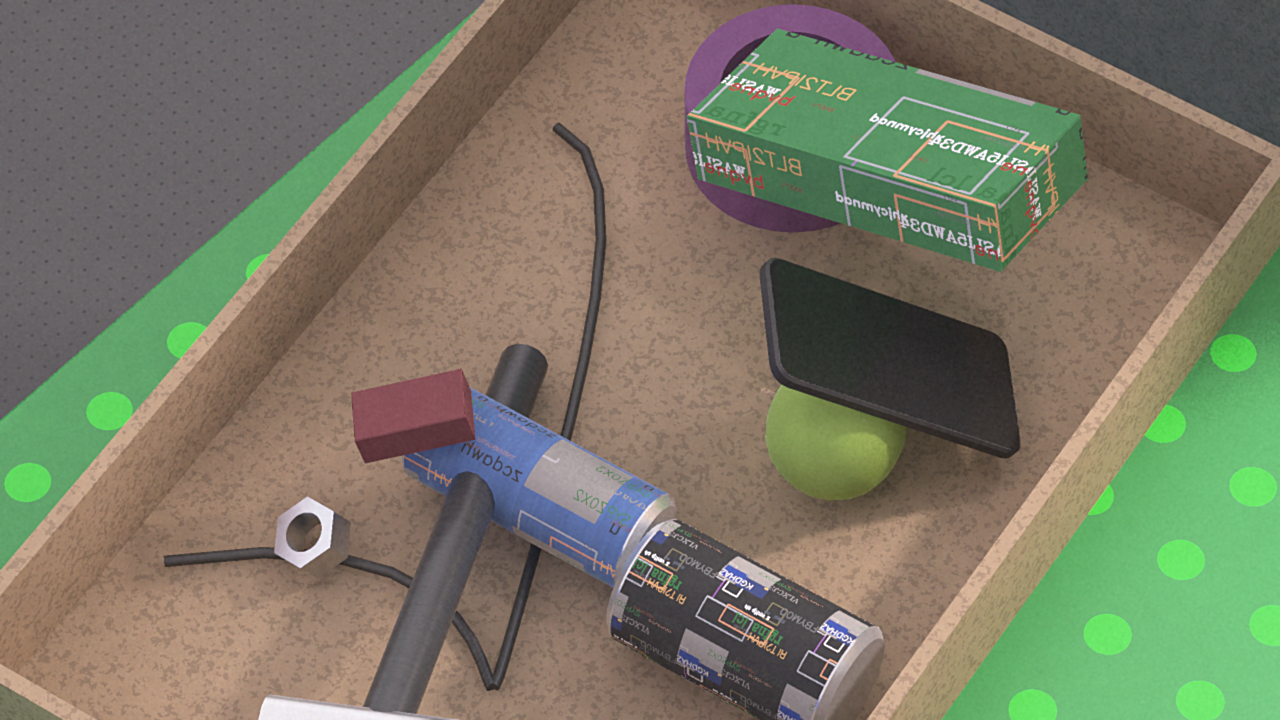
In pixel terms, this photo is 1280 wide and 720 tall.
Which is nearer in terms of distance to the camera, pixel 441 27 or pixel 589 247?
pixel 589 247

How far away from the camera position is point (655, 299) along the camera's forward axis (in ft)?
8.581

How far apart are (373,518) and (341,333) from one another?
0.375ft

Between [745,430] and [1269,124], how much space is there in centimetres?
60.6

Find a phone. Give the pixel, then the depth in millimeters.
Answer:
(888, 358), 2506 millimeters

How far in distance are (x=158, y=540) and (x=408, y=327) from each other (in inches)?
6.93

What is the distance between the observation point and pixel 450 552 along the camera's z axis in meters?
2.458

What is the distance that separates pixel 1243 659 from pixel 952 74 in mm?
373

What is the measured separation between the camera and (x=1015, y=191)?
2.484 metres

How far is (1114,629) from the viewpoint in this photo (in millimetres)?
2503

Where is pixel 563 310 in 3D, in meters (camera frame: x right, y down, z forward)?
(-0.039, -0.025, 2.612)

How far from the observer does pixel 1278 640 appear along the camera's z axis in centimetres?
249.8

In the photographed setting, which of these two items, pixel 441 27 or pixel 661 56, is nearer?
pixel 661 56

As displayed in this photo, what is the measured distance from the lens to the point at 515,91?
269.3 centimetres

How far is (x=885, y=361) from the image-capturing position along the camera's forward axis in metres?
2.503

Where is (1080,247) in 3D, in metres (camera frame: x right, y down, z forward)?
(0.227, -0.058, 2.631)

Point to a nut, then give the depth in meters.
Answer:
(298,530), 2.520 meters

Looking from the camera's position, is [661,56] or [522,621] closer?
[522,621]

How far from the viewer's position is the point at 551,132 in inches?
105.42
